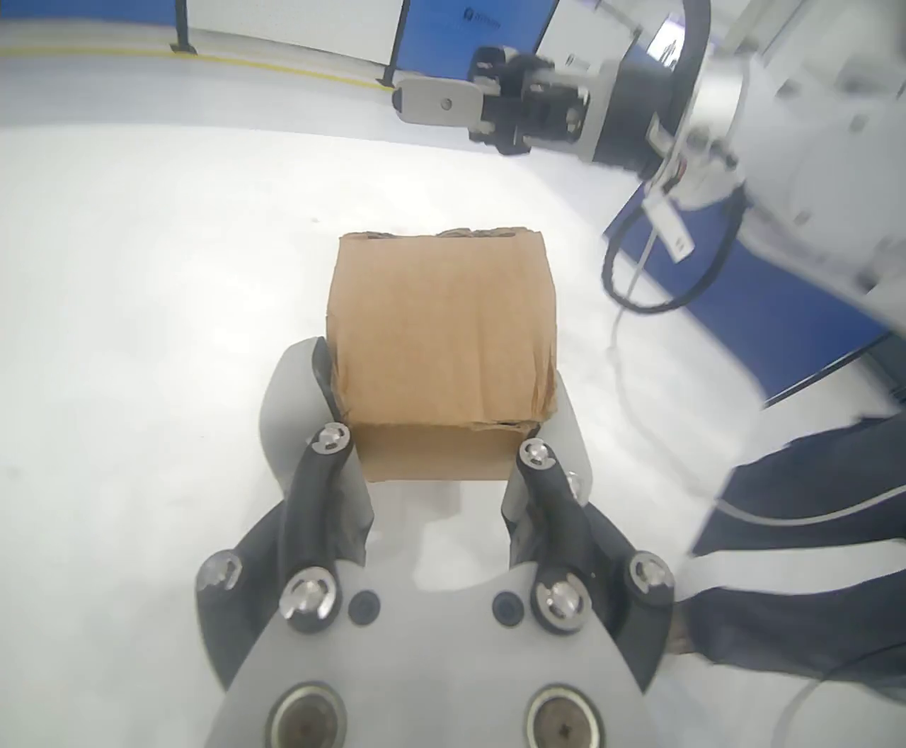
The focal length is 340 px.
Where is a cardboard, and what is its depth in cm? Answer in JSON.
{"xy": [442, 331], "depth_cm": 11.1}
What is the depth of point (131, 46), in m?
1.703
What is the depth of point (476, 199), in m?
0.482
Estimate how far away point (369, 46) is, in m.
2.396
